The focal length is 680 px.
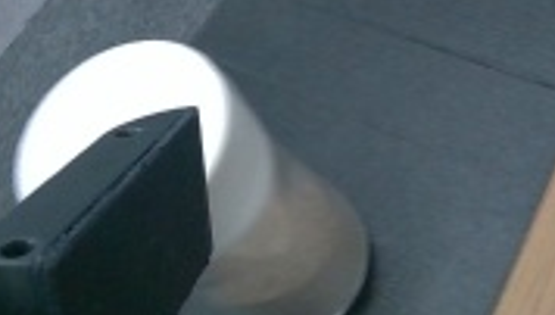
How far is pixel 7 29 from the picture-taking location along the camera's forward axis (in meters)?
1.790

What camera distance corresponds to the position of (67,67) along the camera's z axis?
1667 millimetres

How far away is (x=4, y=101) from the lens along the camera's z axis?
168.5cm

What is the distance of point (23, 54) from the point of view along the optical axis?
5.695 ft

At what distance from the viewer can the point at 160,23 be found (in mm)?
1631

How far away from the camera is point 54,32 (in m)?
1.733

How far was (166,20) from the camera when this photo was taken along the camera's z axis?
1629 mm

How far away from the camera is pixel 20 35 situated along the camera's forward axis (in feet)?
5.798
